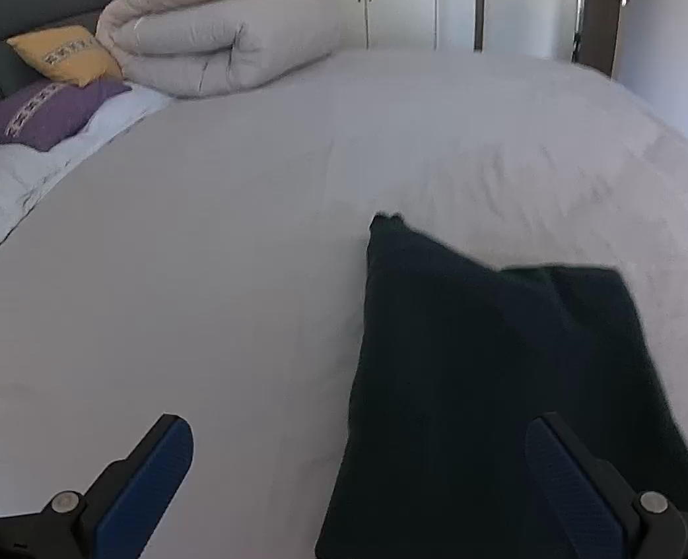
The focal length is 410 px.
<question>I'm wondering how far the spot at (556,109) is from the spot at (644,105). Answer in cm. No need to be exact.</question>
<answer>It's about 37 centimeters.</answer>
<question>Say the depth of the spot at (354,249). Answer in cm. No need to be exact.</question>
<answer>Roughly 42 centimeters.</answer>
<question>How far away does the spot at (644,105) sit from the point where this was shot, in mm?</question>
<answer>It's roughly 810 millimeters from the lens.</answer>
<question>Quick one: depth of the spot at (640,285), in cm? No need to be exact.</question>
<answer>Around 34 centimeters.</answer>
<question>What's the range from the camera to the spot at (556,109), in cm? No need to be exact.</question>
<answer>Maybe 75 centimeters.</answer>
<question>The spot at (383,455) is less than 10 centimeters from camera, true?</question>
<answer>no</answer>
